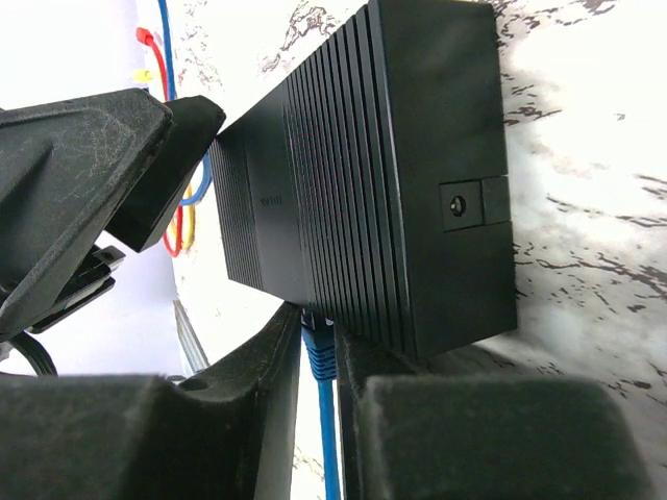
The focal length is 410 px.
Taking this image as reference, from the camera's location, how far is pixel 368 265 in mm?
86

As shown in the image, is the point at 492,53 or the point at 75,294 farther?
the point at 75,294

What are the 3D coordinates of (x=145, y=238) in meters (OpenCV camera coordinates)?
(-0.084, -0.006, 0.180)

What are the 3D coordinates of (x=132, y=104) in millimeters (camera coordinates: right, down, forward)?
(-60, -44, 120)

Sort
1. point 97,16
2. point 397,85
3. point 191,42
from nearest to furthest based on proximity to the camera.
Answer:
1. point 397,85
2. point 191,42
3. point 97,16

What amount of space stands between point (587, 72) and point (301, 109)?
61mm

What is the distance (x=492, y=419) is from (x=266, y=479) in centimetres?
5.3

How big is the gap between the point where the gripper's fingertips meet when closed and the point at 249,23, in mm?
139

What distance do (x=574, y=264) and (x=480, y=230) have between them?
0.69 inches

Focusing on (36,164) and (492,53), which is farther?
(36,164)

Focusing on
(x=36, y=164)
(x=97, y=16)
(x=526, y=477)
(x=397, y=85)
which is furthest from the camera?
(x=97, y=16)

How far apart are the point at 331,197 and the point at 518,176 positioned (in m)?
0.040

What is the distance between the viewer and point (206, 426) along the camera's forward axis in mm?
46

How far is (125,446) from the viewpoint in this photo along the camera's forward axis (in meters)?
0.032

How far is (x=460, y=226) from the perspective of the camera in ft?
0.257

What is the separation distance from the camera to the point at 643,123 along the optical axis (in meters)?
0.061

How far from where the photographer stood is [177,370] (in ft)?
2.398

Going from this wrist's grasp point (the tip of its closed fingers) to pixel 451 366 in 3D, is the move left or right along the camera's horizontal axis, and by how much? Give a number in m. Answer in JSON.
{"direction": "right", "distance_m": 0.037}

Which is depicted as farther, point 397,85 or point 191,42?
point 191,42

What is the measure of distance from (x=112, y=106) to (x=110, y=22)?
1.783 feet

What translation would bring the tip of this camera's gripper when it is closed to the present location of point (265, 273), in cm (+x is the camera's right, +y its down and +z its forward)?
(-2.0, -1.2, 0.2)

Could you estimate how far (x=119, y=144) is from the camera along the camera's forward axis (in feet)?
0.401

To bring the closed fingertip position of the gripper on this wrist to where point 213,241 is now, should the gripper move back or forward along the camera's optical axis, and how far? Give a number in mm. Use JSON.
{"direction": "forward", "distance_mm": 194}

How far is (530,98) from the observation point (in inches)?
3.01

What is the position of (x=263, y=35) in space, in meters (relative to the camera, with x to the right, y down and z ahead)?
(-0.033, -0.096, 0.181)

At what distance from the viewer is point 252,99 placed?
0.206 meters
